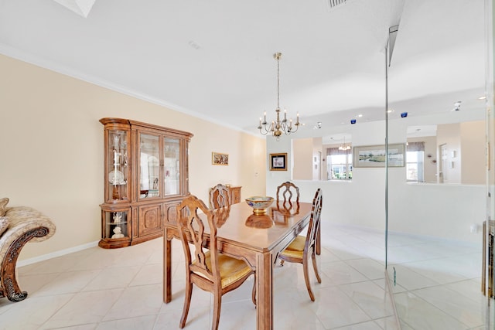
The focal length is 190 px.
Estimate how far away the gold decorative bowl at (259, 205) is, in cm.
208.6
